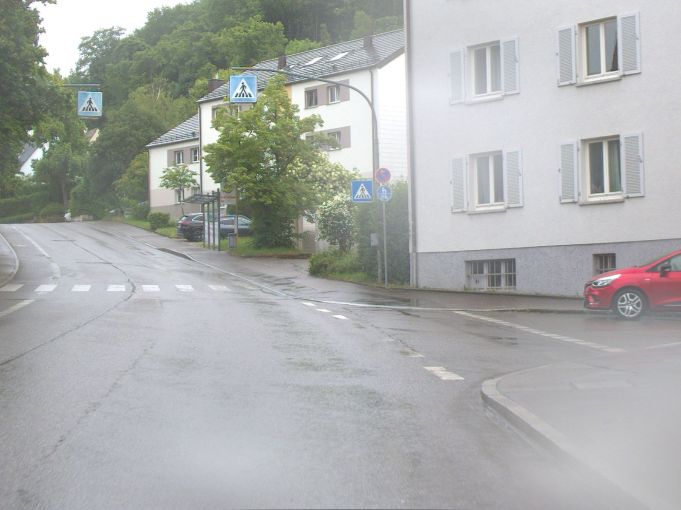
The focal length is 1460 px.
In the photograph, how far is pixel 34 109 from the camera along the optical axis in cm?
4373

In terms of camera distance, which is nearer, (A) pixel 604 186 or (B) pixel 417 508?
(B) pixel 417 508

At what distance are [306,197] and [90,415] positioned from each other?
5405 centimetres

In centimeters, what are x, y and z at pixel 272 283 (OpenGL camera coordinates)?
(-202, -82, -4303)

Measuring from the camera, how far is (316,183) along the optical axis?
66722mm

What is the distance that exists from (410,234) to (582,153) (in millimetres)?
6379

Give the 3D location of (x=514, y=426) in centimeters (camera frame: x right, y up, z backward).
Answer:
(139, -136, -1168)

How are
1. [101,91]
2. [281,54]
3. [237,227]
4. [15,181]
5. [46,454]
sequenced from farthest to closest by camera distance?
[237,227] > [15,181] > [101,91] > [281,54] > [46,454]

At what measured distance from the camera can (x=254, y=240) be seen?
242 ft

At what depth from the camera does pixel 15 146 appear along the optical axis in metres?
42.5

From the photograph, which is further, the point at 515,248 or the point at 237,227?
the point at 237,227

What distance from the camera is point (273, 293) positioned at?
40.2m

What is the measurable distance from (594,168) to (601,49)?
9.31 feet

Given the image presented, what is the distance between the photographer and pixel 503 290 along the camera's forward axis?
35.7 meters

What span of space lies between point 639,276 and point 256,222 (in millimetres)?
53222

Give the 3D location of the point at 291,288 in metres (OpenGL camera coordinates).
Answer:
(-1.35, -0.91, -40.16)

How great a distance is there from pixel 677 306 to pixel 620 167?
6.90m

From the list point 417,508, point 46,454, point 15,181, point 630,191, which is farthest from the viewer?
point 15,181

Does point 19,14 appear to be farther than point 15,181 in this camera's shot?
No

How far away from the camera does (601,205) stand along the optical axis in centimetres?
3383

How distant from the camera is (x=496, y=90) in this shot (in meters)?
40.2

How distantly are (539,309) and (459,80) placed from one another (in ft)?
30.3

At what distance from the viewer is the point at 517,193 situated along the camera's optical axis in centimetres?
3587
